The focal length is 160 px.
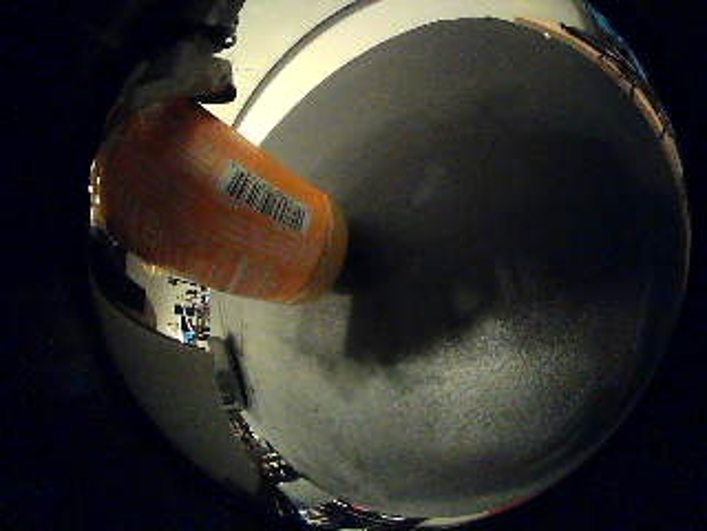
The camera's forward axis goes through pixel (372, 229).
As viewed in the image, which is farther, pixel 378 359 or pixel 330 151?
pixel 330 151

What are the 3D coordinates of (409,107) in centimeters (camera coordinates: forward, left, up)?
(12.9, -2.3, 10.5)

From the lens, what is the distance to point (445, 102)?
11.0cm

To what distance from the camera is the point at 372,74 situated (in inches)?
8.08

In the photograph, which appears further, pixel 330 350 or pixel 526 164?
pixel 330 350

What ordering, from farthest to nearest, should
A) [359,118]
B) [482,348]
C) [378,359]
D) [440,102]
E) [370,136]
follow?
1. [359,118]
2. [370,136]
3. [440,102]
4. [378,359]
5. [482,348]

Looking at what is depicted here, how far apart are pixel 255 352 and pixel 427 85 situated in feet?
1.151

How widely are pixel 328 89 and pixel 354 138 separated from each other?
265 mm

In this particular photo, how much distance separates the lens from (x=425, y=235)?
0.286 feet

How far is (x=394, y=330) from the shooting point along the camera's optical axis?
0.079m

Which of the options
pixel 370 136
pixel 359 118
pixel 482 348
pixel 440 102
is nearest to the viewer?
pixel 482 348

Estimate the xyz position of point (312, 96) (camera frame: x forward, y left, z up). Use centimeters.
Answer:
(34.2, 18.2, 33.3)

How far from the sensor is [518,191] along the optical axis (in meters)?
0.069

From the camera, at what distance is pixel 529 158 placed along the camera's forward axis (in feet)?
0.224

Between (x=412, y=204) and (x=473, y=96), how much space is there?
0.337 feet

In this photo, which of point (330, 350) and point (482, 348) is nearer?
point (482, 348)

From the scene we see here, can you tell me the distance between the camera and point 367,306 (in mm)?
90

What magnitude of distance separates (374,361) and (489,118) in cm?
16.5

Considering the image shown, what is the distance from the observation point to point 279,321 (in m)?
0.126

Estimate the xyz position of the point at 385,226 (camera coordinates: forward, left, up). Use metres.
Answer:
(0.101, -0.001, -0.001)

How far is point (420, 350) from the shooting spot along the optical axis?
2.70 inches

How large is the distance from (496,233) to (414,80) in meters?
0.176

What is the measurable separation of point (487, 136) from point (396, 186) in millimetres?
67
